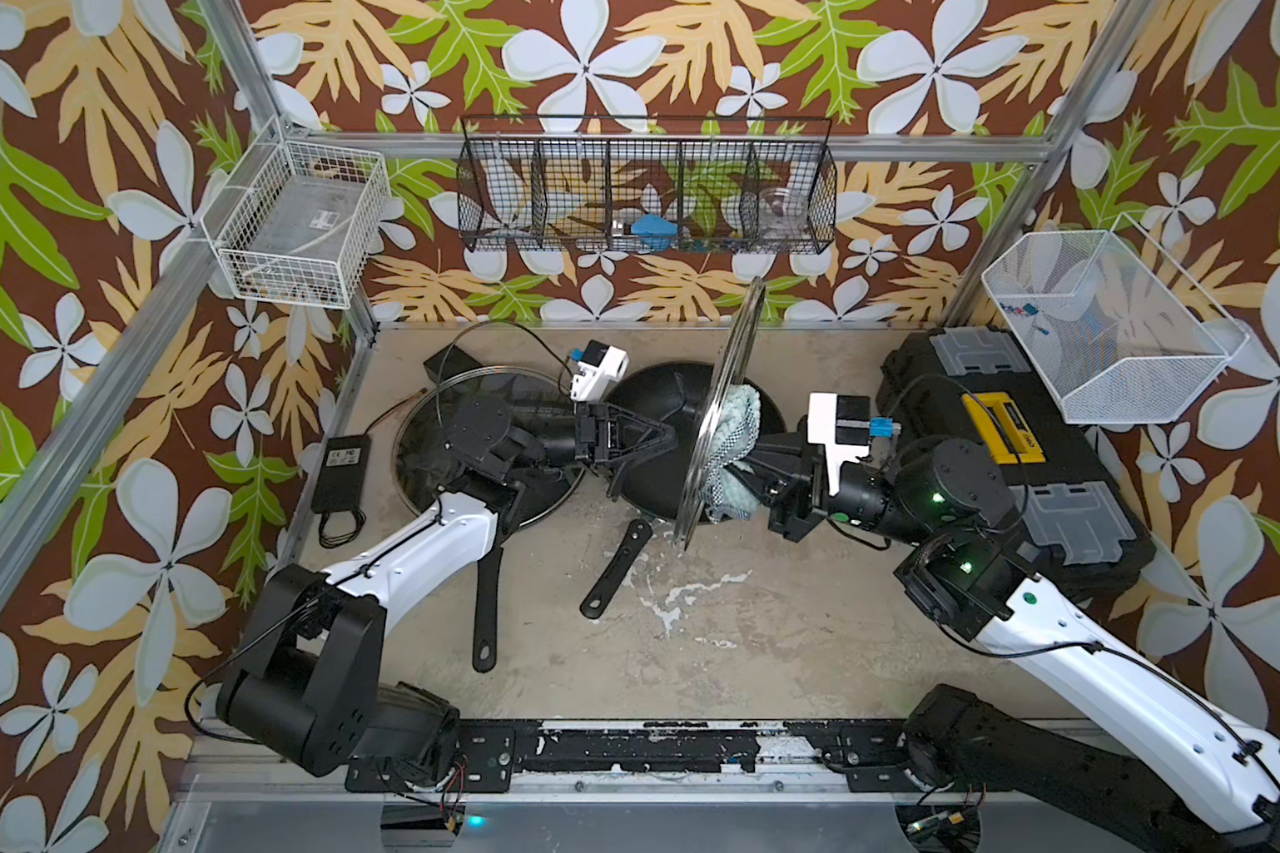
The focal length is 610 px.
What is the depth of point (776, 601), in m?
0.886
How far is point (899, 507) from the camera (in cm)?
51.1
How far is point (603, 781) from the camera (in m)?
0.745
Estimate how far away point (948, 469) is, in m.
0.468
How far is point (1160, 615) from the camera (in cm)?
77.2
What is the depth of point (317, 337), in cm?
109.1
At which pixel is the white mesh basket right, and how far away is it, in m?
(1118, 333), 0.834 m
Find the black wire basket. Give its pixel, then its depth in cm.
(614, 186), 99.2 cm
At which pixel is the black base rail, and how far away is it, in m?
(871, 756), 0.757 m
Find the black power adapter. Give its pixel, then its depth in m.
(343, 476), 1.000 m
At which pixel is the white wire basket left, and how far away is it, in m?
(300, 225), 0.873 m
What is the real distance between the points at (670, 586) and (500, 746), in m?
0.303
